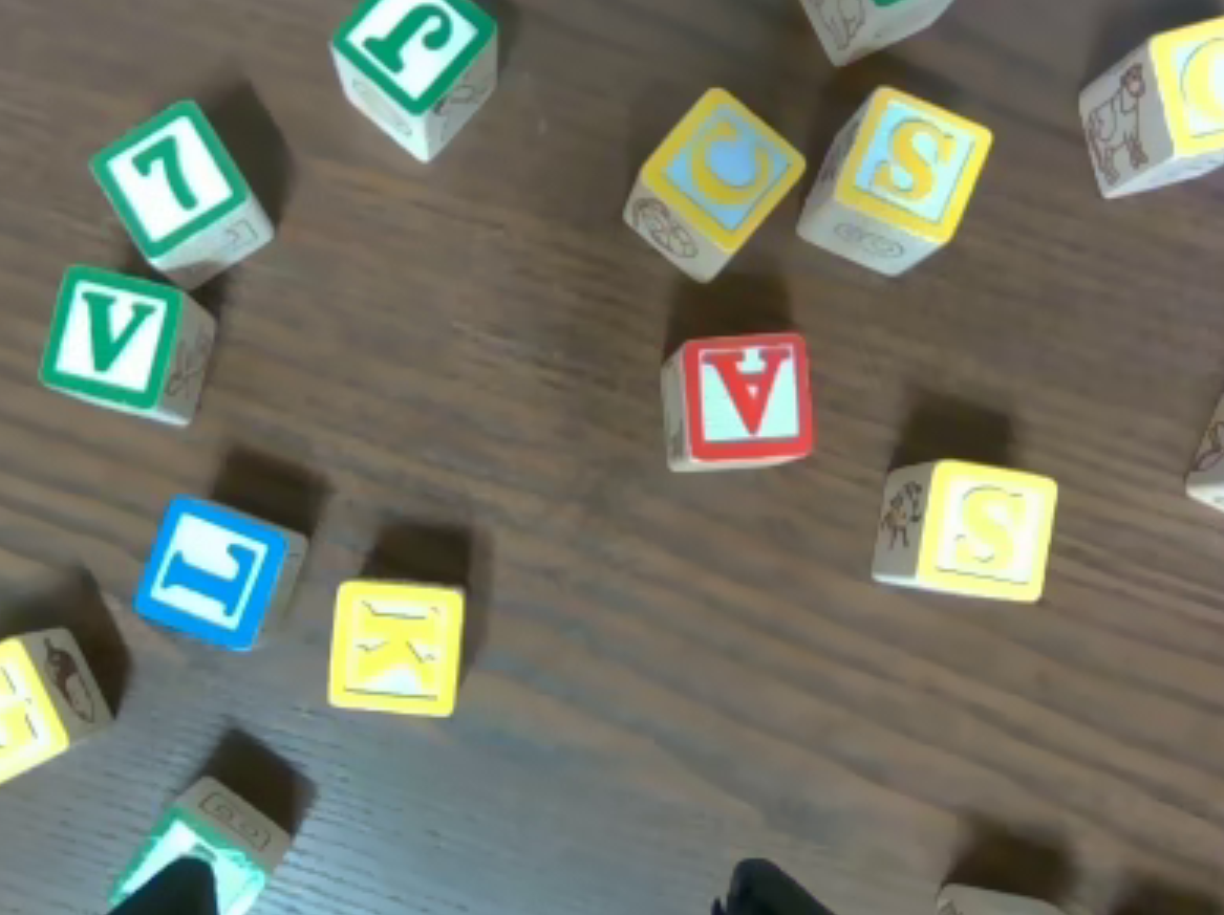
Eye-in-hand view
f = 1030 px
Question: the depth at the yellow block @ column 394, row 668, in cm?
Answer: 24 centimeters

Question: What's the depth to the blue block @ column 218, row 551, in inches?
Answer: 10 inches

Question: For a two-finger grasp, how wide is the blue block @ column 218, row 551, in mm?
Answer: 31 millimeters

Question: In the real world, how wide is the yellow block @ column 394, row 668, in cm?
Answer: 3 centimeters

